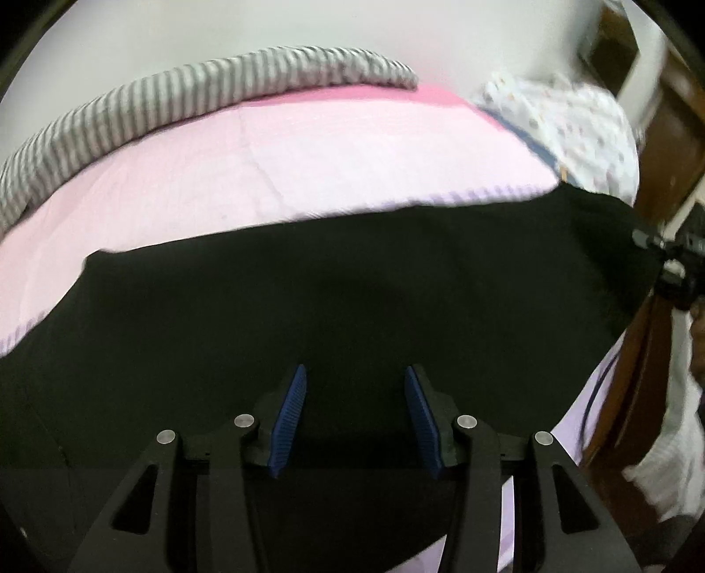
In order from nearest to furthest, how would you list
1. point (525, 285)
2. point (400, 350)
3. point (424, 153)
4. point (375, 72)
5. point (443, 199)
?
point (400, 350) → point (525, 285) → point (443, 199) → point (424, 153) → point (375, 72)

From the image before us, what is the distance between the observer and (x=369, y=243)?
0.575ft

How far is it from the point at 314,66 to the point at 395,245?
36.0 cm

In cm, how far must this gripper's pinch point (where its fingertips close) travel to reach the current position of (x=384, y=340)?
2.5

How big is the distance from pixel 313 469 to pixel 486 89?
0.97 m

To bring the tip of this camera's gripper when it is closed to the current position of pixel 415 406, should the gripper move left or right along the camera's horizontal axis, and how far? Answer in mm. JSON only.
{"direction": "right", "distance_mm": 24}

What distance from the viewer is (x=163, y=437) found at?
0.201 feet

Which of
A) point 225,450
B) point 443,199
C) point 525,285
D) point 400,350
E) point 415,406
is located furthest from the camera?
point 443,199

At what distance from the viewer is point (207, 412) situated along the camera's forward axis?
114 millimetres

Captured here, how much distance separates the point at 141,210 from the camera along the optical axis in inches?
7.25

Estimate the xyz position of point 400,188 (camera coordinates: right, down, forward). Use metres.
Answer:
(0.046, -0.106, 0.247)

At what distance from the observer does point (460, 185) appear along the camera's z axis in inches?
10.76

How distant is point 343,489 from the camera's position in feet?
0.34

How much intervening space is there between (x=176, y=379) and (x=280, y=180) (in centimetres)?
18.4

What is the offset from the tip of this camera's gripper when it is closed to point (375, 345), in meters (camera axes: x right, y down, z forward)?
(0.012, -0.010, 0.012)

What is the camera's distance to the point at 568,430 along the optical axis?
156 millimetres

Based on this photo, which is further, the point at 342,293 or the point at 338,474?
the point at 342,293

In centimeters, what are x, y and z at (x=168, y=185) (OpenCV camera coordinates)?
(-17.9, -10.9, 20.2)

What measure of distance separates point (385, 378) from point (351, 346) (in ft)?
0.08

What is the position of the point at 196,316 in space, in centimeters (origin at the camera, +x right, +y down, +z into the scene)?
(-9.0, 1.0, 13.8)

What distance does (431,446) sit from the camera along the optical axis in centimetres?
7.1

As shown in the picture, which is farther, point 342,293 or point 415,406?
point 342,293

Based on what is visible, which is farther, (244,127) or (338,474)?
(244,127)

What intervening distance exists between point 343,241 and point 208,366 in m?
0.11

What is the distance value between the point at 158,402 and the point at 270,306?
0.281 feet

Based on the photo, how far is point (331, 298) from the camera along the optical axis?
15.4 cm

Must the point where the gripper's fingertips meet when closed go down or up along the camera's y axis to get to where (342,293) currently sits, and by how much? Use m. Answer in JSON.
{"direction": "up", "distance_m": 0.038}
